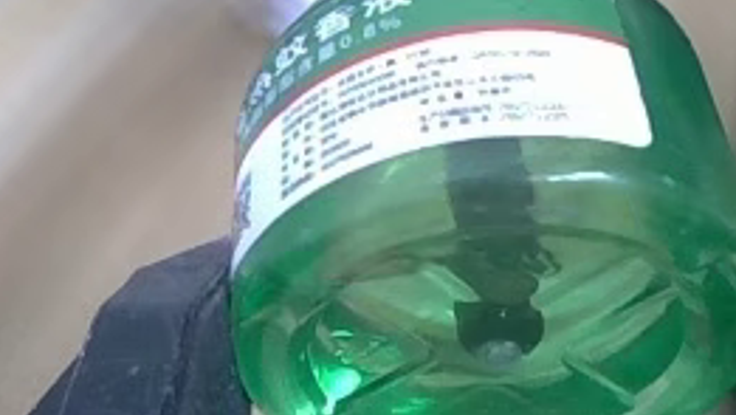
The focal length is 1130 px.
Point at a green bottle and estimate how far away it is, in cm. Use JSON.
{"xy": [500, 275], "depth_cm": 8.0}
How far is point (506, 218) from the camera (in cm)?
7.6
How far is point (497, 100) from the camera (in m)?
0.08
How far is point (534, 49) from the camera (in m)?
0.08
